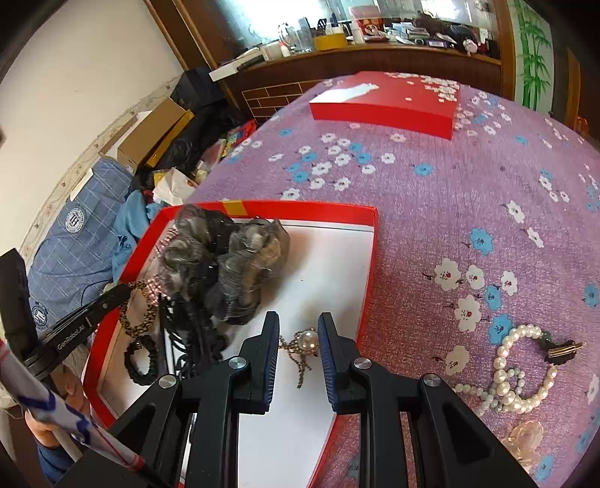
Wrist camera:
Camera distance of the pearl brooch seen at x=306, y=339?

approximately 0.148 metres

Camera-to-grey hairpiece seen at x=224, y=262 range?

approximately 0.140 metres

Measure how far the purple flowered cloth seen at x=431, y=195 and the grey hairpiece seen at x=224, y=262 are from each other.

approximately 0.198 metres

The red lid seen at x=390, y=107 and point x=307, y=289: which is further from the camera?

the red lid seen at x=390, y=107

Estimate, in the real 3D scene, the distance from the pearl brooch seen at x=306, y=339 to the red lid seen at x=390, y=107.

approximately 0.316 metres

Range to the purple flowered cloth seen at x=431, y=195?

approximately 0.194 metres

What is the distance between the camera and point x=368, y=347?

approximately 0.143 metres

